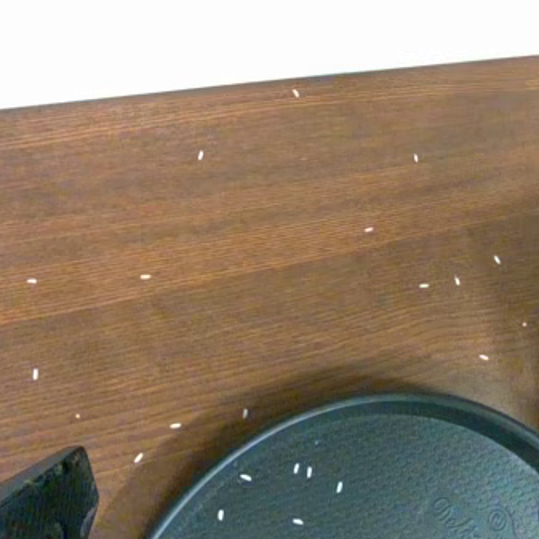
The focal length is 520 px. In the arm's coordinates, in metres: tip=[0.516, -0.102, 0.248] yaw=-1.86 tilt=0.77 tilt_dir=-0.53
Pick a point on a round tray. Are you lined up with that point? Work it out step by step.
Round tray: pixel (400, 482)
Going straight down, the gripper lands at: (255, 451)
Error right in the image ≈ 0.097 m
Error up in the image ≈ -0.019 m
Image right, in the arm's axes = (cos(yaw), sin(yaw)) = (cos(-1.86), sin(-1.86)) = (-0.285, -0.958)
Image up, in the arm's axes = (-sin(yaw), cos(yaw)) = (0.958, -0.285)
Move = error right × image right + error up × image up = 0.097 × (-0.285, -0.958) + (-0.019) × (0.958, -0.285) = (-0.046, -0.088) m
New position = tip + move = (0.516, -0.102) + (-0.046, -0.088) = (0.470, -0.190) m
Distance to move = √((-0.046)² + (-0.088)²) = 0.099 m
Lined up (within 0.02 m)? 0.099 ≥ 0.02, so no
